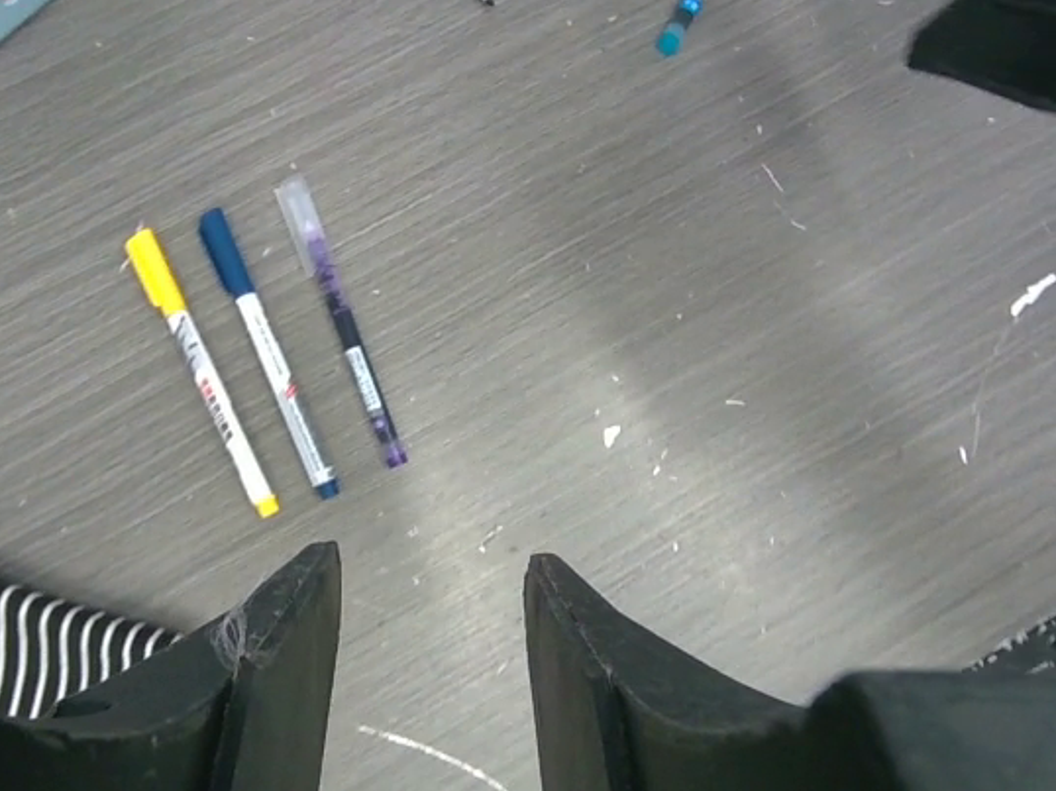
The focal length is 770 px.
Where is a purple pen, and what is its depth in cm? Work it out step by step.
Position in the image: (293, 193)
Edge pixels: (287, 179), (393, 466)
Apparent span = sqrt((393 - 287)**2 + (466 - 179)**2) = 306 px
True span ~ 14.1 cm
Distance from the camera = focal length * true span / apparent span = 770 * 14.1 / 306 = 35.5 cm
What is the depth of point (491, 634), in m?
0.366
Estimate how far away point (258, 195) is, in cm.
35.7
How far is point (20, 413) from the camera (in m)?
0.347
